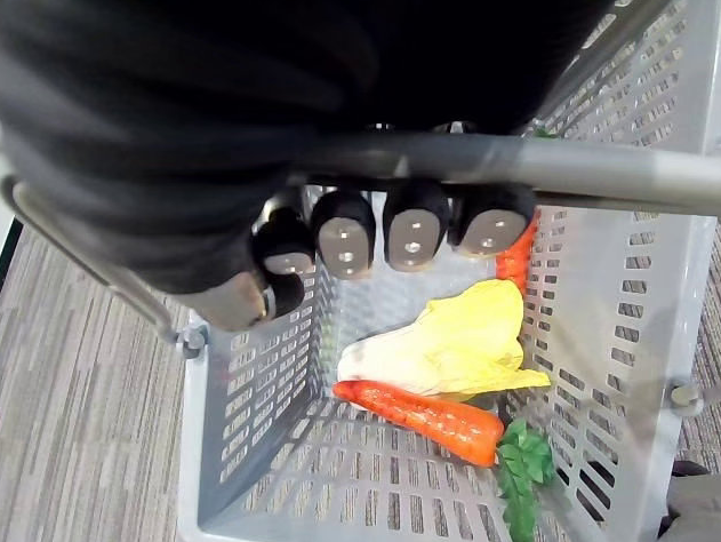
So how far away from us is the spot at x=650, y=21 in this picture? Reply in plain English. Answer: The camera sees the spot at x=650, y=21 at a depth of 202 millimetres.
Depth ordering question: the spot at x=171, y=293 in front of the spot at x=46, y=463 relative to the camera? Return a boolean. Answer: true
Estimate how far the spot at x=46, y=463 lies from the spot at x=107, y=519 in the physical scene. Reply in plain English. Answer: From the spot at x=107, y=519 to the spot at x=46, y=463 it is 255 millimetres.
Find the distance between the spot at x=717, y=127 and the camera. Reply in plain English. Answer: The spot at x=717, y=127 has a depth from the camera of 140 millimetres.
